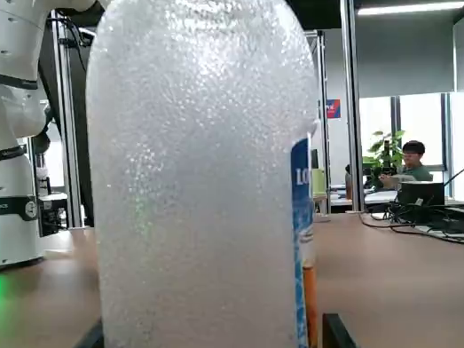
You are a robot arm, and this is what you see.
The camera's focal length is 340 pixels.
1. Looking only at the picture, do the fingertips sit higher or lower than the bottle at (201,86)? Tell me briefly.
In the picture, the fingertips appear lower than the bottle at (201,86).
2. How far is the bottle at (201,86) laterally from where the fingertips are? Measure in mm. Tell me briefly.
Just about 4 millimetres to the left.
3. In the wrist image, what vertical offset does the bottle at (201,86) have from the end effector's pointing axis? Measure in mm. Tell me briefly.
Moving 93 millimetres up aligns it.
